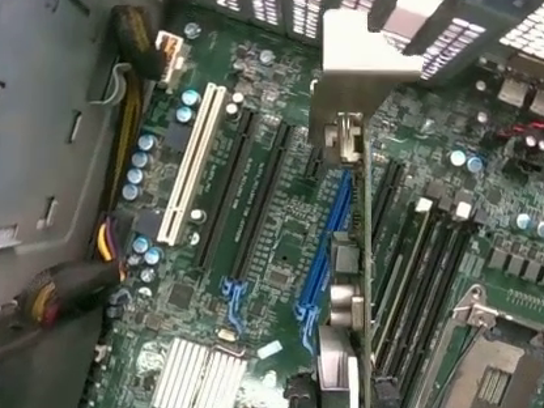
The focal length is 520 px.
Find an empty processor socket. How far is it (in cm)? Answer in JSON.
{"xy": [497, 375], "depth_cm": 29.0}
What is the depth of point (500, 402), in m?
0.29
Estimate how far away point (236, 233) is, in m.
0.28
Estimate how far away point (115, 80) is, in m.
0.23
